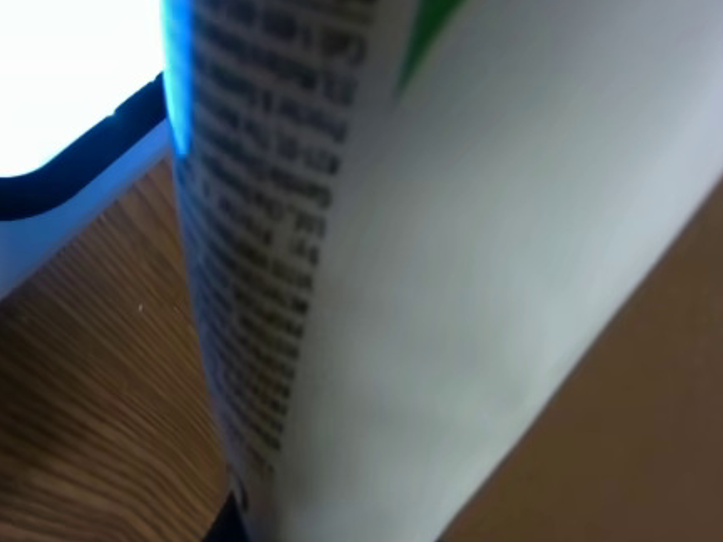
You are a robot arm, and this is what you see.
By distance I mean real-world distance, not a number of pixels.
1. Let me check the distance from the spot at pixel [126, 424] to the spot at pixel [367, 447].
147 millimeters
2. Find the real distance, not the image one, between the spot at pixel [158, 417] and the spot at pixel [119, 293].
52 millimeters
3. Quick one: depth of the spot at pixel [119, 293]?
172 millimeters
4. Which one is more in the foreground, the spot at pixel [126, 424] or the spot at pixel [17, 311]?
the spot at pixel [17, 311]
